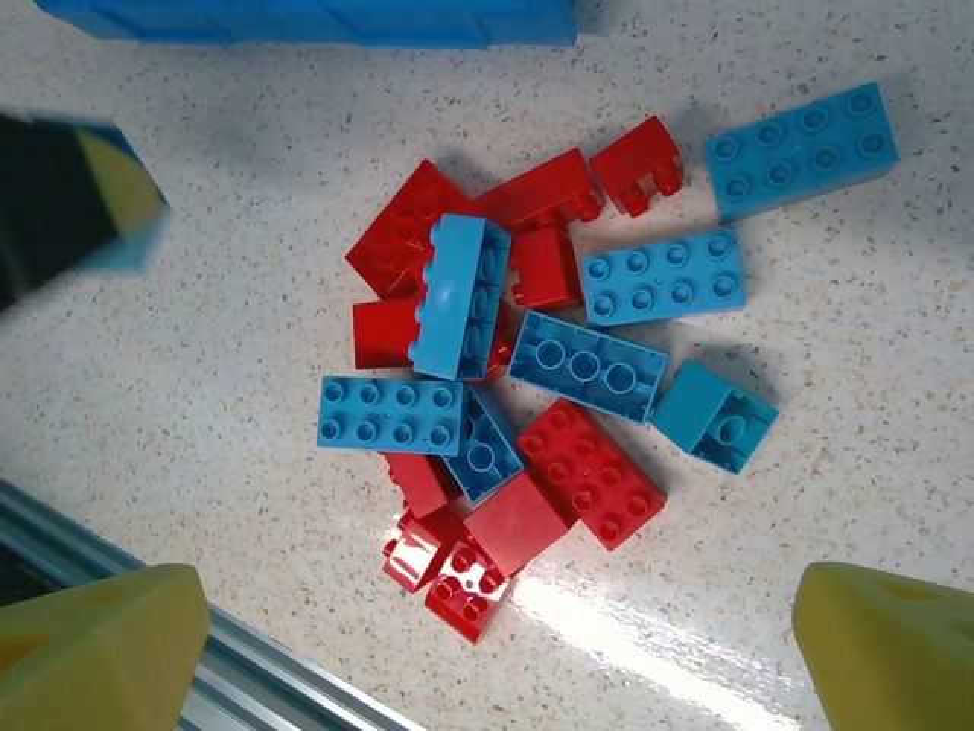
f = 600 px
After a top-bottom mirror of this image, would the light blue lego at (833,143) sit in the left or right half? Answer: Right
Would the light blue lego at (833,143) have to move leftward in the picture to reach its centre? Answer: Yes
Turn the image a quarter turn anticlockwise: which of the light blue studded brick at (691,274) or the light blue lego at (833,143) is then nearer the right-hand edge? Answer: The light blue studded brick
